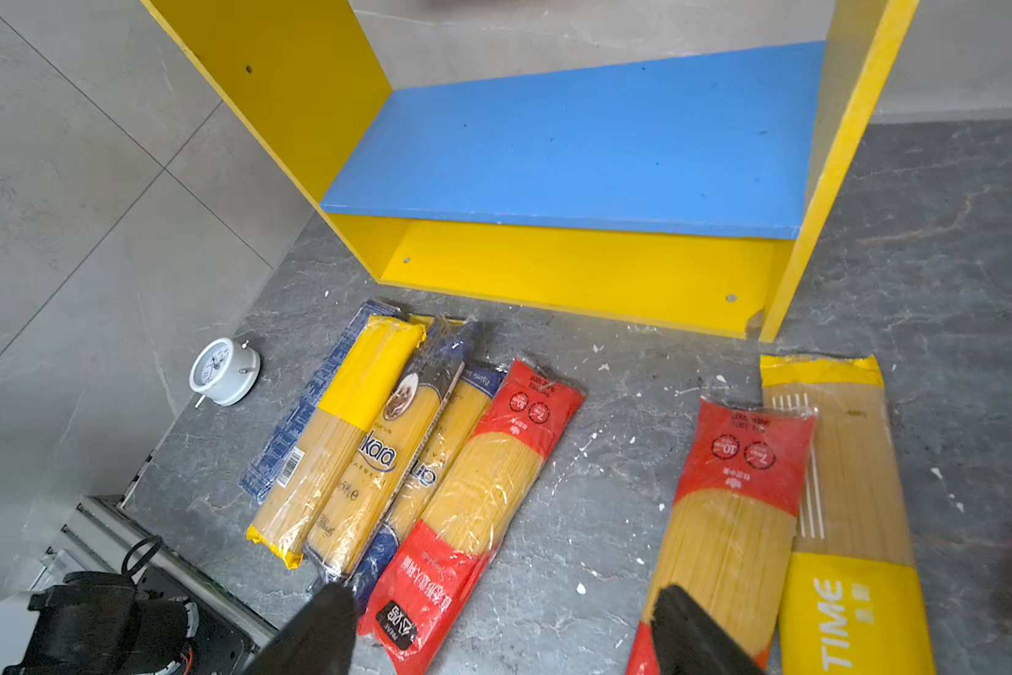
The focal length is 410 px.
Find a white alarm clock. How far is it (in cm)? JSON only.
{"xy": [225, 370], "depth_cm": 56.8}
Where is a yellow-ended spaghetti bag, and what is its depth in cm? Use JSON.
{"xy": [371, 368], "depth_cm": 46.7}
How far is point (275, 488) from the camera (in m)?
0.44
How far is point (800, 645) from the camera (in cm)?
28.2
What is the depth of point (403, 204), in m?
0.44
